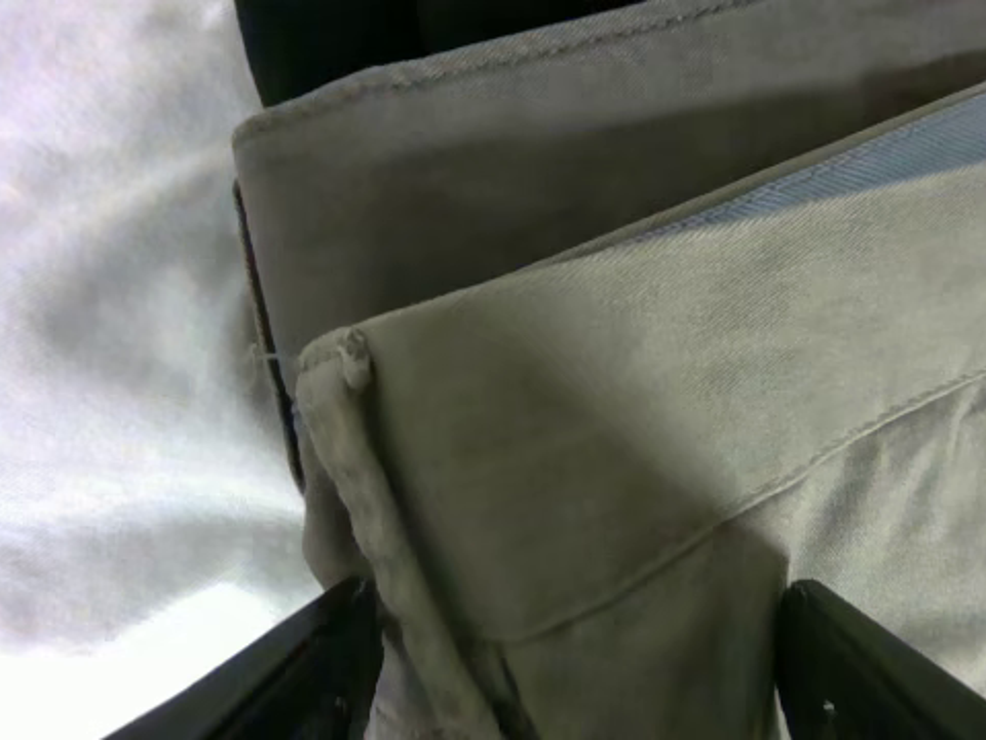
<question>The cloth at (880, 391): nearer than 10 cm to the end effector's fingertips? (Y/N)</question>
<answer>Y</answer>
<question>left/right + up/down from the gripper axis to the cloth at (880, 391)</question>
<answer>right 4.6 cm and up 2.6 cm</answer>
